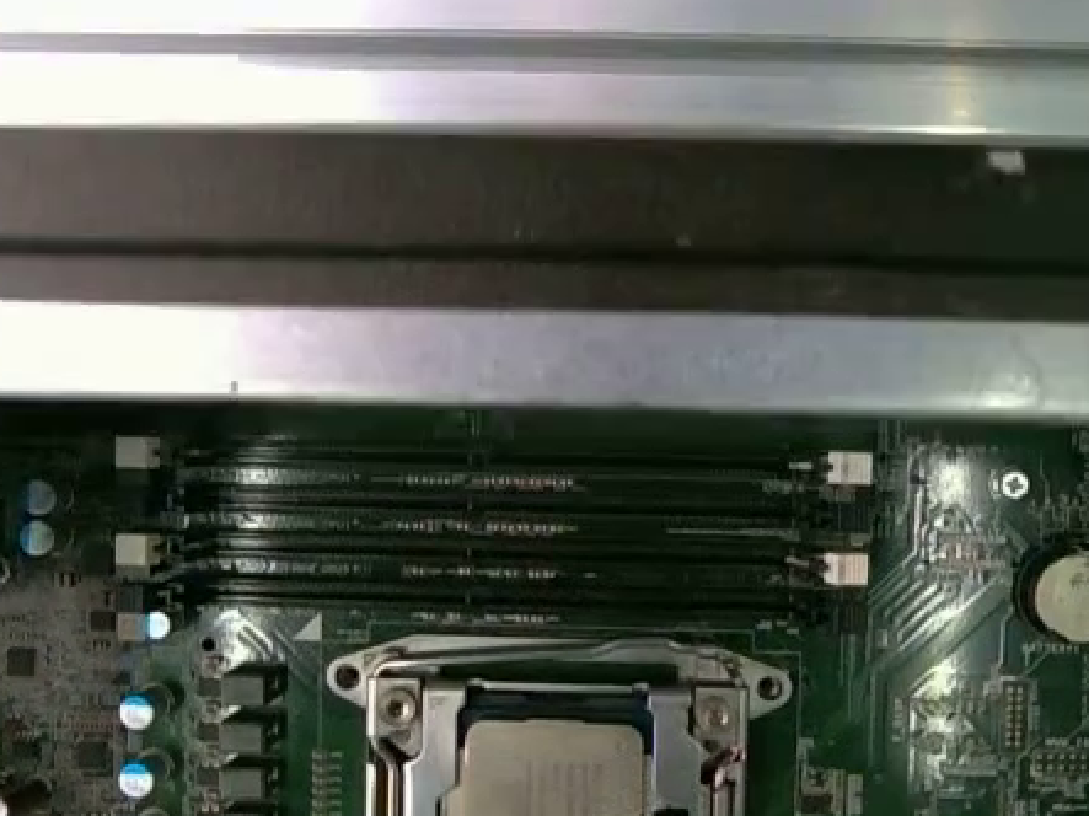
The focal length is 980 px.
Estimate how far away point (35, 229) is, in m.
0.067
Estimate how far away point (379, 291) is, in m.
0.067
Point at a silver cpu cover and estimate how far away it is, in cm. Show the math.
Pixel: (507, 741)
Endpoints: (367, 791), (743, 791)
Size in pixels = 743 − 367 = 376 px
Real size ≈ 8.2 cm
Distance = focal length × real size ÷ size in pixels = 980 × 8.2 ÷ 376 = 21.4 cm
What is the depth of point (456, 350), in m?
0.067
